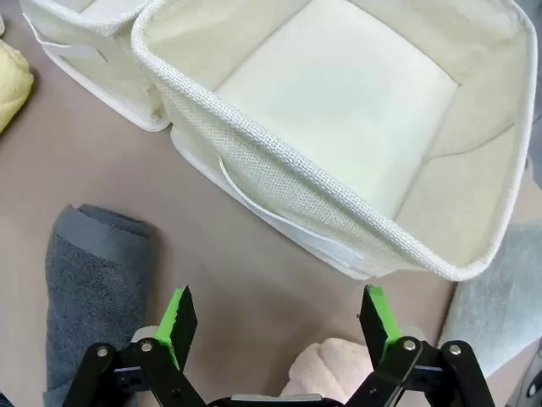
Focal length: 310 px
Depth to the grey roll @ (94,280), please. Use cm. I'd say 16.5 centimeters.
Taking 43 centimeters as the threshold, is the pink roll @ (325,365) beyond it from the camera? no
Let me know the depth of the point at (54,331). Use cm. I'd estimate 15.8 centimeters.
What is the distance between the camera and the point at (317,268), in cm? The depth is 25.7 centimeters.
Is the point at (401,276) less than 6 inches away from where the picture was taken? no
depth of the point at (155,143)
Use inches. Somewhere near 10.1 inches.
